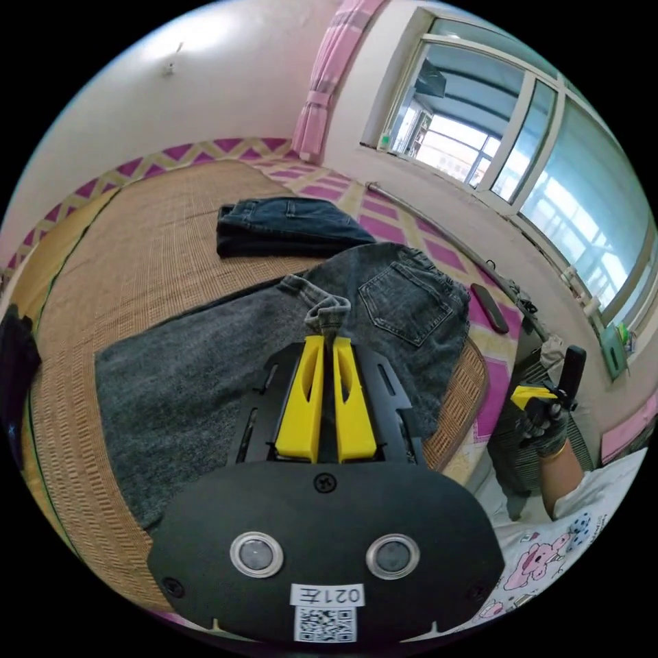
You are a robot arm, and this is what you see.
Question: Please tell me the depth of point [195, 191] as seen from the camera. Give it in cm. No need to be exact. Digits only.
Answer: 51

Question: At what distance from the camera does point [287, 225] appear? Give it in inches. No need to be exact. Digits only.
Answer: 14

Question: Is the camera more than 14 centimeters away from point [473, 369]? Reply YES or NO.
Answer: YES.

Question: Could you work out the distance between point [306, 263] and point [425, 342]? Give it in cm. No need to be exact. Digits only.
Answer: 27

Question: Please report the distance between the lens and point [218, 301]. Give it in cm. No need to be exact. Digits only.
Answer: 26

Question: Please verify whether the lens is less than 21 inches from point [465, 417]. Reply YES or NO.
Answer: YES.

